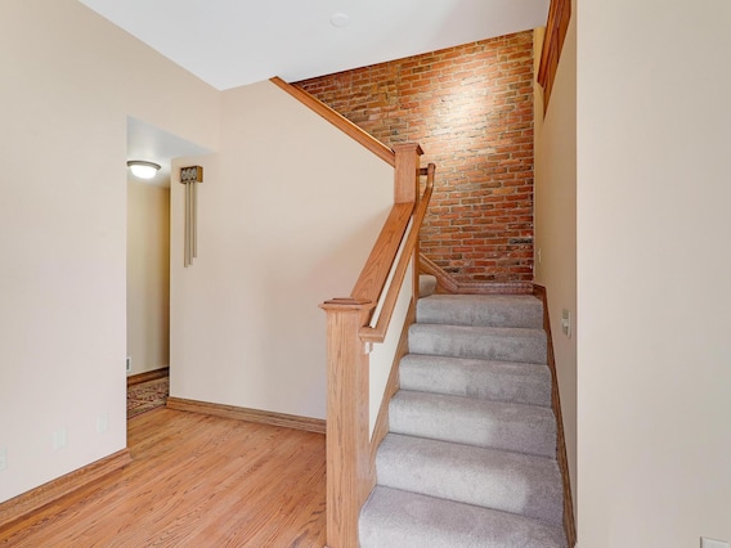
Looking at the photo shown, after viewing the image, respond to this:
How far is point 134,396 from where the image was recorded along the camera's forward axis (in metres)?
3.81

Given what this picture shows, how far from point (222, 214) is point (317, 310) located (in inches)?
50.2

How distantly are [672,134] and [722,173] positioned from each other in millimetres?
199

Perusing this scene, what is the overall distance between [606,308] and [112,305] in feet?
9.22

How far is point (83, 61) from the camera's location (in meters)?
2.28

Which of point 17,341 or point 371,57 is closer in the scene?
point 17,341

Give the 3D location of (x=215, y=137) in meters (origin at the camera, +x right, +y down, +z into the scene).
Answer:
(-1.36, -1.24, 3.35)

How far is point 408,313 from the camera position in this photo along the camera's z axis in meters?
2.61

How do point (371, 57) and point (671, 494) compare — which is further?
point (371, 57)

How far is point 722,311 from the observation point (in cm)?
131

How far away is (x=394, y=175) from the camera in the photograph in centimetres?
276

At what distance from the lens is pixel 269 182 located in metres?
3.22

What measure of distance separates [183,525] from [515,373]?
192 cm

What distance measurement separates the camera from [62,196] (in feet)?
7.15

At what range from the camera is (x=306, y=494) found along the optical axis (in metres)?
2.16

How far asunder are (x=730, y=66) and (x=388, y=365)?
185cm

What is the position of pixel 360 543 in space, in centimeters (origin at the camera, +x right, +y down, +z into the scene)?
(-2, 119, 166)

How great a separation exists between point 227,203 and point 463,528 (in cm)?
296

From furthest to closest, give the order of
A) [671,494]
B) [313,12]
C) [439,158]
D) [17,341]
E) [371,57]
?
[439,158] > [371,57] > [313,12] > [17,341] > [671,494]

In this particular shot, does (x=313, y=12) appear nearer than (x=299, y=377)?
Yes

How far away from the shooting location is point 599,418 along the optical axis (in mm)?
1420

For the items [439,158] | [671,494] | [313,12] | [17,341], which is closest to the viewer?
[671,494]

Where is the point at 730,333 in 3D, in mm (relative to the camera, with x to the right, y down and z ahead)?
(1206, 199, 1309)
